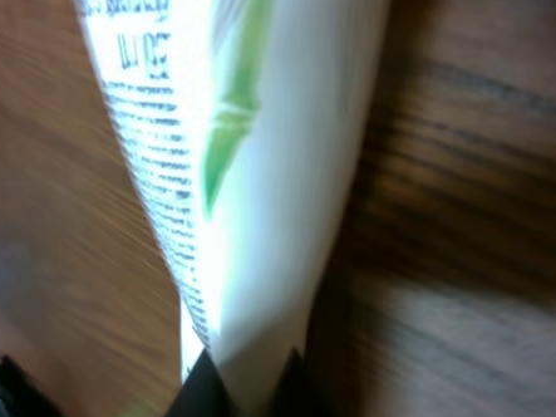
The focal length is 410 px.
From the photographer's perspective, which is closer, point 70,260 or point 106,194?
point 106,194

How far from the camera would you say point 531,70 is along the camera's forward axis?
7.1 centimetres

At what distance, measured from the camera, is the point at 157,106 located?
76mm

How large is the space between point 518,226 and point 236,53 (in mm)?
63

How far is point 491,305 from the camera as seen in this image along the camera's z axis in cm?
9.1

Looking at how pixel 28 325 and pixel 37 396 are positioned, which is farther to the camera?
pixel 28 325

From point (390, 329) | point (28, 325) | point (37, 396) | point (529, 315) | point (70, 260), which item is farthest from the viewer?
point (28, 325)

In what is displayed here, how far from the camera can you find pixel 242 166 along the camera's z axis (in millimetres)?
73

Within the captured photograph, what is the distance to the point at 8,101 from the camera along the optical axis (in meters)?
0.182

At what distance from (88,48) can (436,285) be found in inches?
5.11

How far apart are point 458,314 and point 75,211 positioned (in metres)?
0.164

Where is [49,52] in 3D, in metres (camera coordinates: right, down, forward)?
(-0.086, -0.059, 0.148)

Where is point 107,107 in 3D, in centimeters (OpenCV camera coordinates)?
(-6.1, -3.6, 14.1)

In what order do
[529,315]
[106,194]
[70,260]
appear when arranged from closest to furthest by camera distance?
[529,315]
[106,194]
[70,260]

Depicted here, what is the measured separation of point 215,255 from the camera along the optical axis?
77mm

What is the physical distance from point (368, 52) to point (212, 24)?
0.031 metres

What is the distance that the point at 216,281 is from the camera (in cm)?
7.8

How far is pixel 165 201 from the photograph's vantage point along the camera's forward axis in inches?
3.18

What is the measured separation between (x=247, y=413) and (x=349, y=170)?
53 millimetres

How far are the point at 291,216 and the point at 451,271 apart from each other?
0.041 metres

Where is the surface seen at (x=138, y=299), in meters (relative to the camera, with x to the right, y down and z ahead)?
(-0.064, 0.042, 0.183)

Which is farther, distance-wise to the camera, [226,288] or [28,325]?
[28,325]

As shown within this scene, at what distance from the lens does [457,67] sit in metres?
0.077
